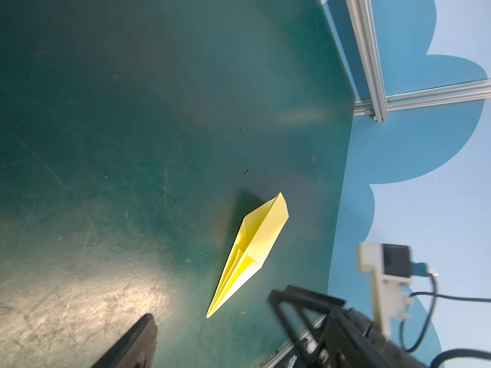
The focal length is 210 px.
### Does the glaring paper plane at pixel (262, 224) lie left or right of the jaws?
Right

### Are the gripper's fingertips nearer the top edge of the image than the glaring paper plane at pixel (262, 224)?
No

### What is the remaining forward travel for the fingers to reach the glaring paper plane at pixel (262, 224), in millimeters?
197 millimeters

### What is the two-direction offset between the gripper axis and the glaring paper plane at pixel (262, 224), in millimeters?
33 millimeters to the right; 92 millimeters down

